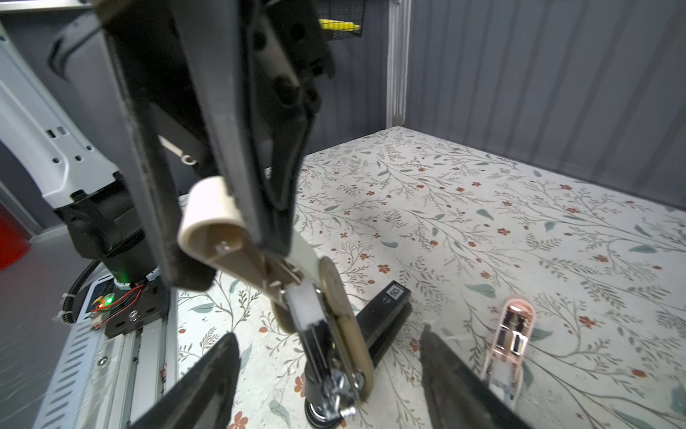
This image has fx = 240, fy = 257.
How far sideways must you move the gripper to be aligned with the black stapler @ x=386, y=316?
I'd say 5.8 cm to the right.
How far sideways must you move the gripper to be aligned with the cream stapler @ x=334, y=297?
I'd say 0.3 cm to the right.
How far sideways must you move the gripper to be aligned with the pink stapler @ x=514, y=334?
I'd say 16.4 cm to the right.
How far ahead of the fingertips is the black stapler @ x=386, y=316, measured along the gripper's pointing direction?
Around 10.5 cm forward.
How far ahead of the fingertips is the pink stapler @ x=514, y=334, measured along the gripper's pointing direction?
About 7.8 cm.
Would the cream stapler @ x=334, y=297 remain out ahead of the end effector after it moves 2.8 cm forward? Yes or no?
no
